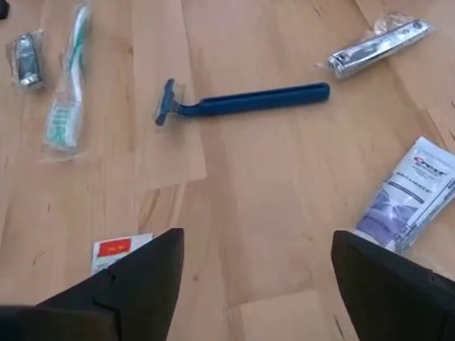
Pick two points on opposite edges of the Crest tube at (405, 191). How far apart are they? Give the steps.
Actual size ≈ 2.9 cm
Endpoints: (388, 178), (435, 214)
Size in the image = √((435 - 388)² + (214 - 178)²) = 59 px
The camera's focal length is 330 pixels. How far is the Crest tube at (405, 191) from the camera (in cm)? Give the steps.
Distance = focal length × actual size / size in the image = 330 × 2.9 / 59 = 16.2 cm
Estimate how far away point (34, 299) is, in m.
0.188
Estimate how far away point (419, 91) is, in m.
0.212
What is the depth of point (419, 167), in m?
0.178
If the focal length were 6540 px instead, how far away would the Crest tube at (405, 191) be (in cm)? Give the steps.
Distance = focal length × actual size / size in the image = 6540 × 2.9 / 59 = 321.5 cm
